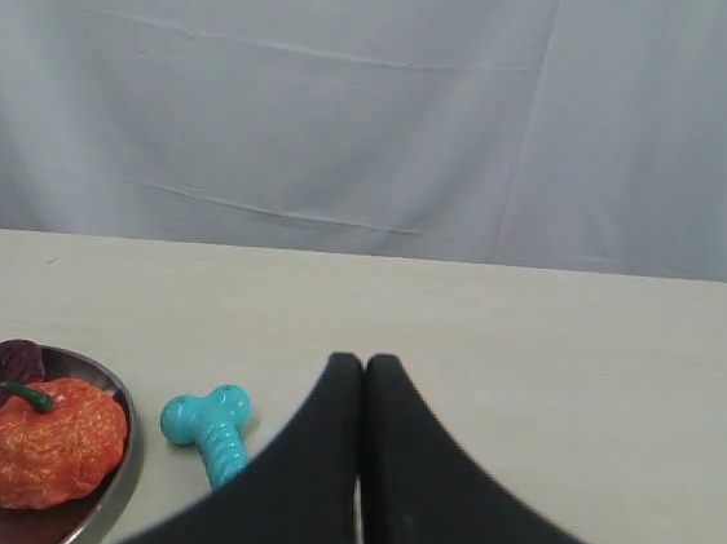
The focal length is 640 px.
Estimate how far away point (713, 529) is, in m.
0.381
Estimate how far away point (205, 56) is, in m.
1.033
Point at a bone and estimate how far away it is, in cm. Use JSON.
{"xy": [207, 427], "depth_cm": 40.5}
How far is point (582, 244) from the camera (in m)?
1.079
